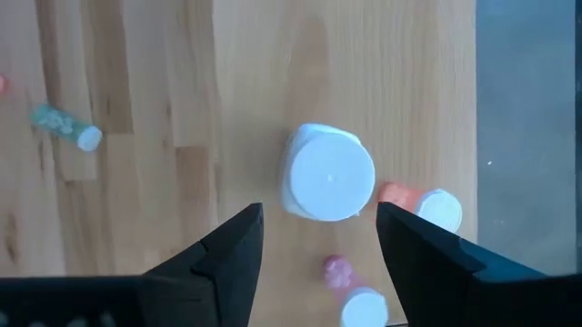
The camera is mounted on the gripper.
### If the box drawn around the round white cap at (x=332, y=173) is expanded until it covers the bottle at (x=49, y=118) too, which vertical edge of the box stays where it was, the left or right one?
Right.

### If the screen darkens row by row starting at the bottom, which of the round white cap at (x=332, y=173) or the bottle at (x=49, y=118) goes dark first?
The round white cap.

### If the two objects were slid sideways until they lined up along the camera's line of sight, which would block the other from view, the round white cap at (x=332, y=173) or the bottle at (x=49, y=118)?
The round white cap.

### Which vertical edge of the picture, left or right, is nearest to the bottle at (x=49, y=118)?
Left.

